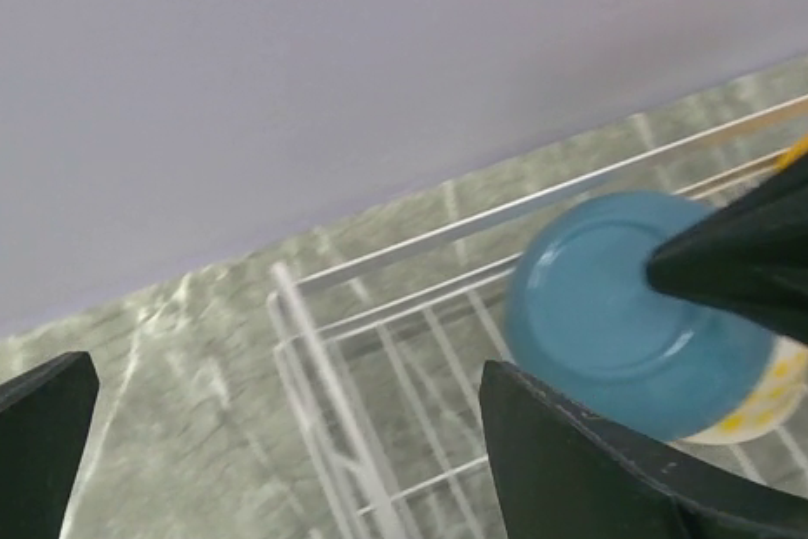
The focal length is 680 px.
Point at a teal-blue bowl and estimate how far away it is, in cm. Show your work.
Location: (659, 364)
Endpoints: (575, 207), (686, 435)
Size in the image = sqrt((686 - 575)^2 + (435 - 207)^2) = 254 px
Physical size: about 10.9 cm
Distance = focal length * physical size / size in the image = 680 * 10.9 / 254 = 29.2 cm
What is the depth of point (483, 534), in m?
0.344
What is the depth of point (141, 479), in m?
0.357
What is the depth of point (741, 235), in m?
0.195
